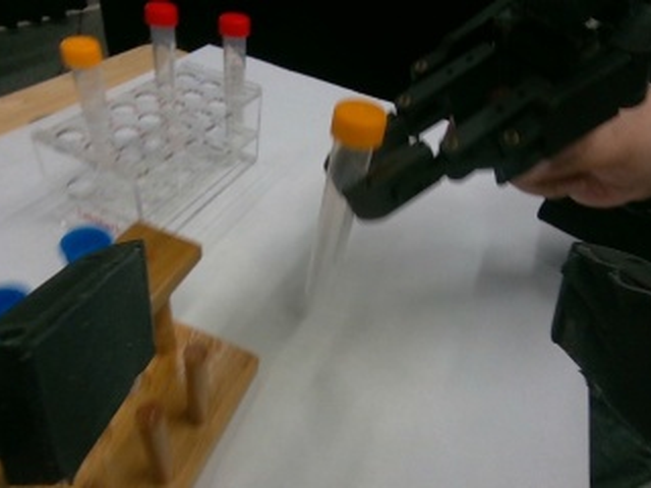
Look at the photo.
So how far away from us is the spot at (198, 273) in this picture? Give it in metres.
about 0.301 m
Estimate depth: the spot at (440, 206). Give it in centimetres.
about 40.0 cm
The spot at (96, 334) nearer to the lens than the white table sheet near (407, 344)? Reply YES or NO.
YES
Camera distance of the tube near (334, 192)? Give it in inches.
about 7.6 in
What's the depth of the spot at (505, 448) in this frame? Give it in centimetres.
about 24.1 cm
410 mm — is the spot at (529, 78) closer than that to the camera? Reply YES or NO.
YES
